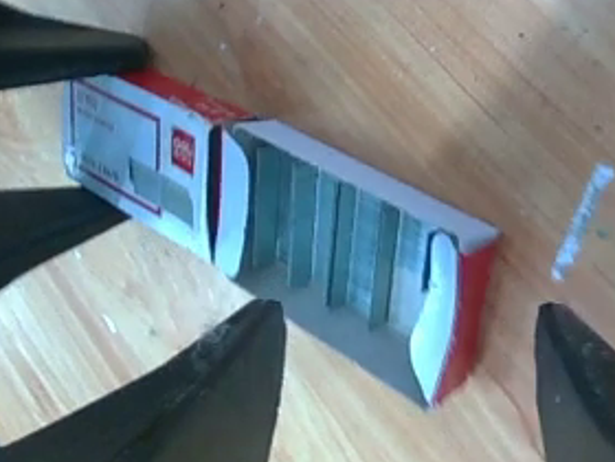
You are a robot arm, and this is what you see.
point (38, 179) range from camera: 0.31 m
closest to lens, point (598, 232) or point (240, 392): point (240, 392)
depth gap point (449, 320) vs point (225, 449): 0.06 m
point (172, 78) distance from lens: 0.24 m
depth at point (554, 379): 0.12 m
